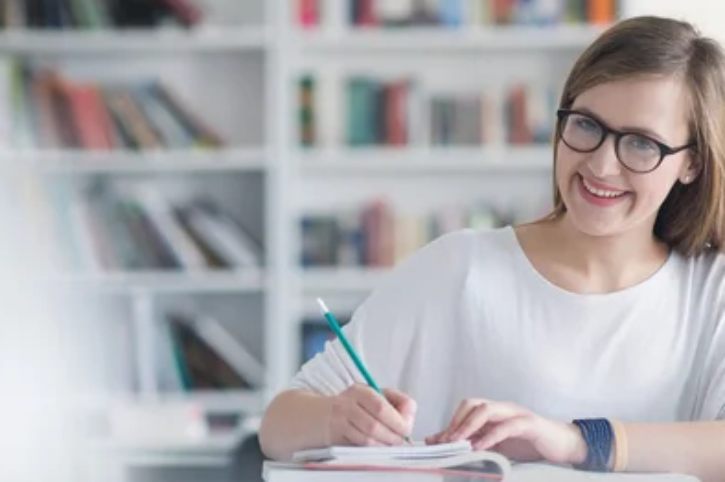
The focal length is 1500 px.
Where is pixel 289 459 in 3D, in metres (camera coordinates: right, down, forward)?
(-0.07, 0.22, 1.53)

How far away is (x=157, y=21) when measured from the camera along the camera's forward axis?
16.0 ft

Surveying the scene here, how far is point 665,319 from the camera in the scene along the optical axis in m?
1.71

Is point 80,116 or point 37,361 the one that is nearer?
point 37,361

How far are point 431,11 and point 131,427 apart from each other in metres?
1.80

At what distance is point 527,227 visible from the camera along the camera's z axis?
1803 mm

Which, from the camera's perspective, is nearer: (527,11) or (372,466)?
(372,466)

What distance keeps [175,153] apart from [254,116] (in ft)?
1.08

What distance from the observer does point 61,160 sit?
4.83 meters

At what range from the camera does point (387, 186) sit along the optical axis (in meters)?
5.02

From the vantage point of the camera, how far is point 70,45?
192 inches

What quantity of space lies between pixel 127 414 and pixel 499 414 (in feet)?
8.36

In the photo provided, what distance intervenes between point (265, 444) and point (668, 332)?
0.48 m

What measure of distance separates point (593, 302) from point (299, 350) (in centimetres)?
325

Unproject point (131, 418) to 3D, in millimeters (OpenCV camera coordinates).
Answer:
(-588, 452, 3815)

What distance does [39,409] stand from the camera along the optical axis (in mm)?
964

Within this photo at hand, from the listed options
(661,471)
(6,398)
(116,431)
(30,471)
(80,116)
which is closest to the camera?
(6,398)

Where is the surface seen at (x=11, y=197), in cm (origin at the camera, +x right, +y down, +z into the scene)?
(-113, -14, 481)

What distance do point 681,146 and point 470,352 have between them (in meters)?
0.33

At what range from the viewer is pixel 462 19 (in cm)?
486

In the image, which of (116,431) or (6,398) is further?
(116,431)

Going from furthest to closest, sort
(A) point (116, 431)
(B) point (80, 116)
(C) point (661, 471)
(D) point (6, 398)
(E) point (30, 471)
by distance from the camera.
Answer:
(B) point (80, 116) → (A) point (116, 431) → (C) point (661, 471) → (E) point (30, 471) → (D) point (6, 398)

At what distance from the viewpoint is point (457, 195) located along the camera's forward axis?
5.00 meters
